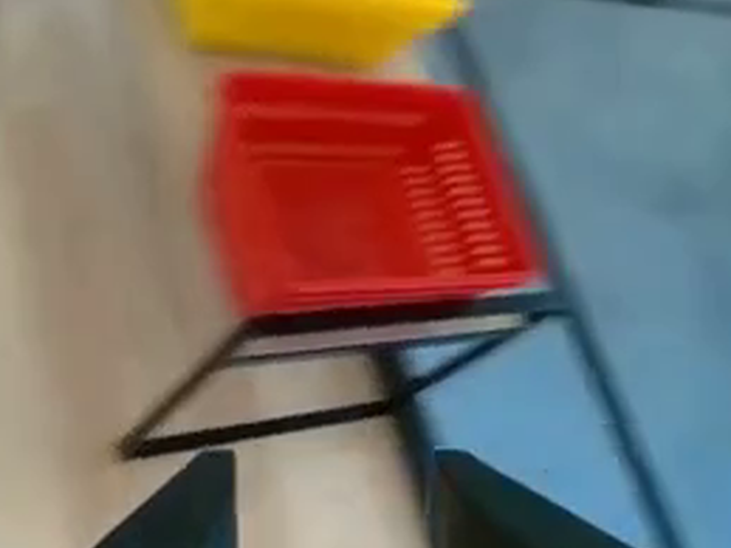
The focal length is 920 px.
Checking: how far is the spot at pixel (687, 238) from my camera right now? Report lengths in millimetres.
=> 2495 mm
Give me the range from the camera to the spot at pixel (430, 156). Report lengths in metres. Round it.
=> 0.52 m
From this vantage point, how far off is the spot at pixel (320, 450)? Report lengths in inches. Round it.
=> 24 in
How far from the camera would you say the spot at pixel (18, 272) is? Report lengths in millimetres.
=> 544 mm
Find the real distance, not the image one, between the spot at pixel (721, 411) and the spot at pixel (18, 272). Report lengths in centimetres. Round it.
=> 202 cm
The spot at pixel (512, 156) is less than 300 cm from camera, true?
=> Yes
